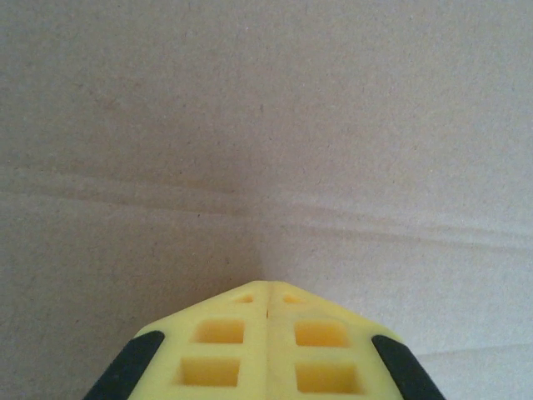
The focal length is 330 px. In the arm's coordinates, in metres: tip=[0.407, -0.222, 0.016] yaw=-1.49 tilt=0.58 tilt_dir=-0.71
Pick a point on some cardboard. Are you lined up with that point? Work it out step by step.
Cardboard: at (196, 149)
Spot straight below the gripper: (263, 295)
Gap right in the image ≈ -0.020 m
Gap up in the image ≈ 0.044 m
Image right, in the arm's axes = (cos(yaw), sin(yaw)) = (cos(-1.49), sin(-1.49)) = (0.081, -0.997)
Image up, in the arm's axes = (-sin(yaw), cos(yaw)) = (0.997, 0.081)
Move = gap right · image right + gap up · image up = -0.020 · (0.081, -0.997) + 0.044 · (0.997, 0.081) = (0.042, 0.024) m
Goal = tip + move = (0.407, -0.222) + (0.042, 0.024) = (0.449, -0.198) m
Distance to move = √(0.042² + 0.024²) = 0.048 m
Lined up (within 0.02 m)? 0.048 ≥ 0.02, so no
